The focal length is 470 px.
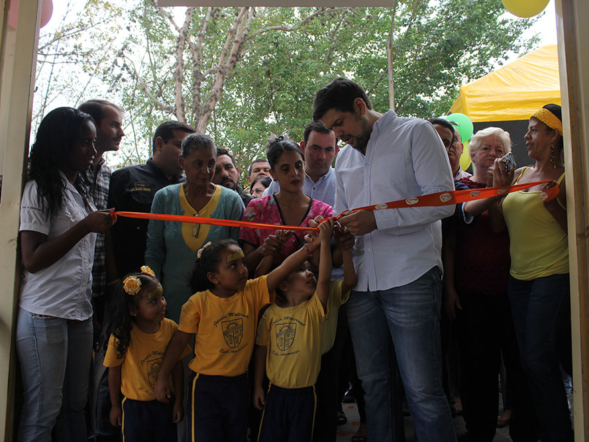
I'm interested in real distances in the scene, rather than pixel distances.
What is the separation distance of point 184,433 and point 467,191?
2477mm

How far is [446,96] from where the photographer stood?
15458 millimetres

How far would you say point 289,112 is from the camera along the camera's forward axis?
15.4m

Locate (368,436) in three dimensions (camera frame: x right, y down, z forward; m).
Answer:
(0.45, 1.31, 2.85)

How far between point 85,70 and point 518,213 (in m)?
15.4

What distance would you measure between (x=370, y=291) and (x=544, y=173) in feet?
4.56

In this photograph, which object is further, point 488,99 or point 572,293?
point 488,99

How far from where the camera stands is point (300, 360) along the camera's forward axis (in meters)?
2.94

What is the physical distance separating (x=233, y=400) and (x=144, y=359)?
2.11ft

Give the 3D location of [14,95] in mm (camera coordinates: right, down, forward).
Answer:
(-1720, -775, 2944)

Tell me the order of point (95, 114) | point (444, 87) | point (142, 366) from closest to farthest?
point (142, 366) → point (95, 114) → point (444, 87)

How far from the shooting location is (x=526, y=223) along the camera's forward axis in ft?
9.71

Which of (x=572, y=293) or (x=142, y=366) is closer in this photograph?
(x=572, y=293)

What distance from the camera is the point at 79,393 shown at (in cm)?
298

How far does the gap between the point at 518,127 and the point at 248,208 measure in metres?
5.32

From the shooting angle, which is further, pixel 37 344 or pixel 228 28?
pixel 228 28

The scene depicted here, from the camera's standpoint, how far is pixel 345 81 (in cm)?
277

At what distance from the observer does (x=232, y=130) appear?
15.5m

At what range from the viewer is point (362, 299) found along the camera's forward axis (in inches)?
112

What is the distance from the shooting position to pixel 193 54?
42.9 ft

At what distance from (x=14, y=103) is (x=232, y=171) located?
2.34m

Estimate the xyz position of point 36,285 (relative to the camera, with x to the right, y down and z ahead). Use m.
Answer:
(-1.52, 0.38, 2.81)

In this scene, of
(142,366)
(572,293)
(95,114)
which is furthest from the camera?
(95,114)
